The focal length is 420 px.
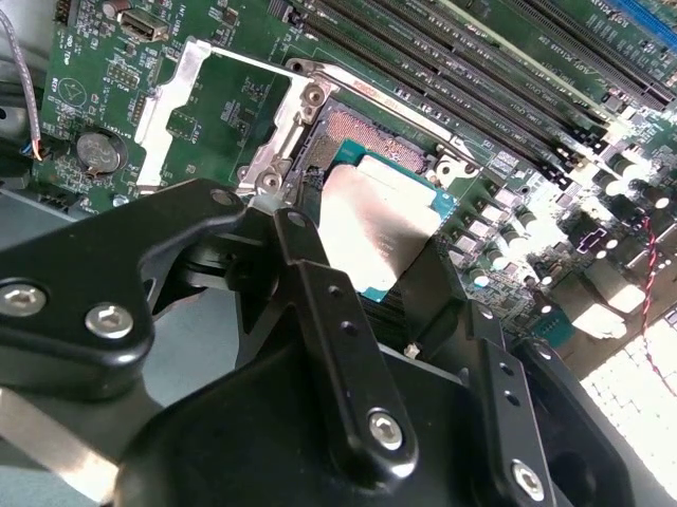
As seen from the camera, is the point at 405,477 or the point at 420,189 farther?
the point at 420,189

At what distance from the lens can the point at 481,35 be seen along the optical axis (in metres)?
0.17

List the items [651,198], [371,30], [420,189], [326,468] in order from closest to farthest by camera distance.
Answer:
[326,468], [420,189], [371,30], [651,198]

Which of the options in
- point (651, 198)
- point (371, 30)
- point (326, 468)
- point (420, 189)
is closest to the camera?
point (326, 468)

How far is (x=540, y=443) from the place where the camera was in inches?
3.02

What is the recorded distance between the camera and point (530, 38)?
17.2 cm

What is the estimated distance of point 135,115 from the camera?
0.19 metres

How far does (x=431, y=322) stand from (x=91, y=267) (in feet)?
0.32

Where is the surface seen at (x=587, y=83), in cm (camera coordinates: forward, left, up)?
(18.1, -10.9, 7.3)

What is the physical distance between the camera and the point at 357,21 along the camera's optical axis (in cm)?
16.7

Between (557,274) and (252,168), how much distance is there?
0.585 feet

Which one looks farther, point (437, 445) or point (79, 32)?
point (79, 32)

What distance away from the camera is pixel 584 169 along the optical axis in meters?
0.18

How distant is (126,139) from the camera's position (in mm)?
200

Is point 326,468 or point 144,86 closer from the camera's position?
point 326,468

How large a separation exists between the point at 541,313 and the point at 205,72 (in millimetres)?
229

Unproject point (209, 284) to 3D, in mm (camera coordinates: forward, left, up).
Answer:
(106, 32, -8)

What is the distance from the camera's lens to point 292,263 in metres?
0.09

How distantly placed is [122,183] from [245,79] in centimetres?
8.6

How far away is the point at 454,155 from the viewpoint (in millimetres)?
199

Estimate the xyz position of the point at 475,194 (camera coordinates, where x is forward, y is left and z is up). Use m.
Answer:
(0.212, -0.070, 0.029)

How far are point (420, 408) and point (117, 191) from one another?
0.646 feet

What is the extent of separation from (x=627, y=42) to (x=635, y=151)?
51mm
